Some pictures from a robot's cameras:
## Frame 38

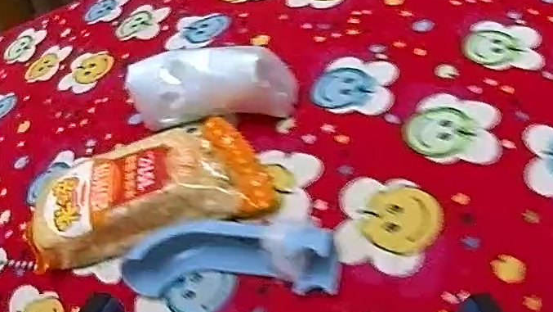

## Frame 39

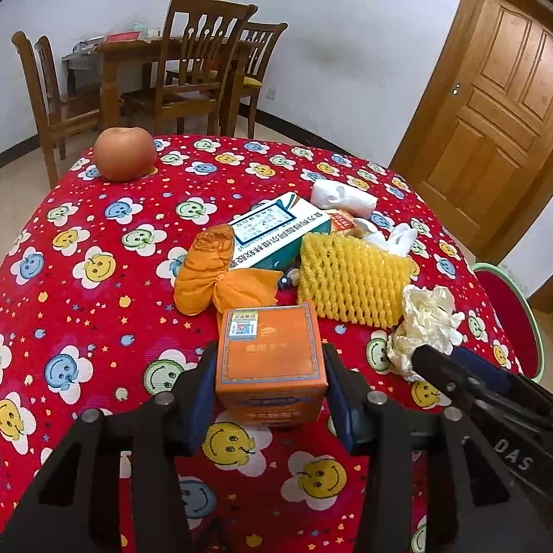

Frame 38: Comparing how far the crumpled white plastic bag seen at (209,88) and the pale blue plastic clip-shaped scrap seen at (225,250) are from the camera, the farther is the crumpled white plastic bag.
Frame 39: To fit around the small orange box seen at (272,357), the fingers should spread 4.2 cm.
